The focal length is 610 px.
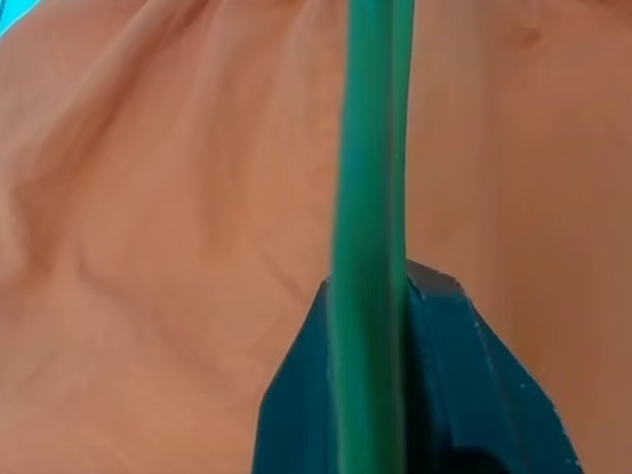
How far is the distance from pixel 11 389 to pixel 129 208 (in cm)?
8.0

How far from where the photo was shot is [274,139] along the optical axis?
231 millimetres

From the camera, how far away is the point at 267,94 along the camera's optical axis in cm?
24.0

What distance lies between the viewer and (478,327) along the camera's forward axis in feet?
0.23

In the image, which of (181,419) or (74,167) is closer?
(181,419)

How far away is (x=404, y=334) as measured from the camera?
7.3cm

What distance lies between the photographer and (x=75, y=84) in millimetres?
256

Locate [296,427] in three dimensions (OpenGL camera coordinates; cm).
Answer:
(-0.2, -2.0, -6.4)

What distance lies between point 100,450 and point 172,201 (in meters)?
0.10

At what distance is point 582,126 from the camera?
0.653 ft

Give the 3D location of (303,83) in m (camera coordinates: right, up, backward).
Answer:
(-0.005, 0.059, -0.230)

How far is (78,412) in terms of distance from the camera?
21.3cm

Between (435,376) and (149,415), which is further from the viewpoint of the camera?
(149,415)

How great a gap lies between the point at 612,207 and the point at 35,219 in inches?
8.56

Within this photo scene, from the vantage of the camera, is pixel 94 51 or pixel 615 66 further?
pixel 94 51

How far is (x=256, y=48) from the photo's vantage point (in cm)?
25.0

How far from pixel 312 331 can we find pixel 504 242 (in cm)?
12.8
